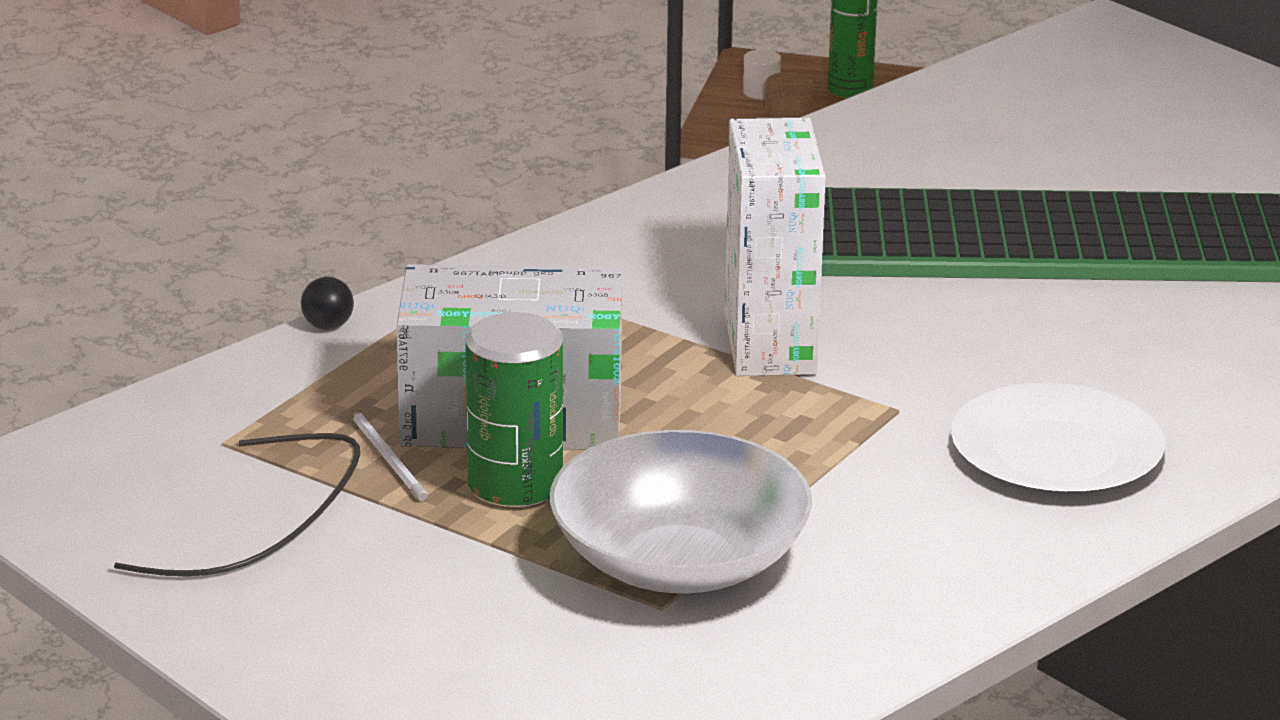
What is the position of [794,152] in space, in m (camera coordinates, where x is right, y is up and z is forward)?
(0.111, 0.149, 2.497)

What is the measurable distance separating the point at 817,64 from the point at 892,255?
1.46 metres

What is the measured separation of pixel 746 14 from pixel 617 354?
8.570ft

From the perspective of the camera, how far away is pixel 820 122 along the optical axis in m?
2.93

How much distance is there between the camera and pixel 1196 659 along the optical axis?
132.20 inches

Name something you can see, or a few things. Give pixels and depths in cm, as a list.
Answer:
- pencil (390,457): 242.1 cm
- ball (327,303): 257.7 cm

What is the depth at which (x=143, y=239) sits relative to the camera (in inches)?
170.90

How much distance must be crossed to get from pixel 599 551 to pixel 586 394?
0.21m

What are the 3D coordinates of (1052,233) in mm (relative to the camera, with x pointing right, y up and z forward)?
(324, 99, 2722)

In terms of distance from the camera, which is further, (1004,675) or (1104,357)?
(1104,357)

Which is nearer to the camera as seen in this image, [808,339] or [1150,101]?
[808,339]

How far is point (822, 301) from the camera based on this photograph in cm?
265.0

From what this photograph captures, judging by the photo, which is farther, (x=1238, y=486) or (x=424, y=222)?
(x=424, y=222)

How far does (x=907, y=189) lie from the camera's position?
278.0 cm

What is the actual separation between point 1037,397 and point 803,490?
263 millimetres

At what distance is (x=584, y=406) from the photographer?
2.43 m

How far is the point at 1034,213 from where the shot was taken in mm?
2746

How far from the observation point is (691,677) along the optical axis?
2.21m
